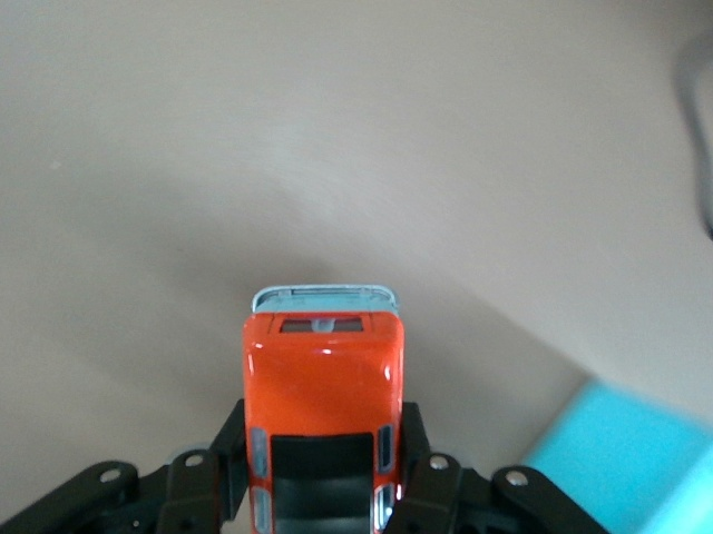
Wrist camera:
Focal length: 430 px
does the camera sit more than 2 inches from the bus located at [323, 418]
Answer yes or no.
Yes.
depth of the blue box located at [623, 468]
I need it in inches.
7.9
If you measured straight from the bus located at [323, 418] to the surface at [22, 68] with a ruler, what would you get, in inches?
10.3
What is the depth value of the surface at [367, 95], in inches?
10.0
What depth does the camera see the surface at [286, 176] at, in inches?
10.0
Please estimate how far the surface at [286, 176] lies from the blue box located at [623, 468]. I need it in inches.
9.1
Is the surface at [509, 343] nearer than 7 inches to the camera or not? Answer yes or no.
No.
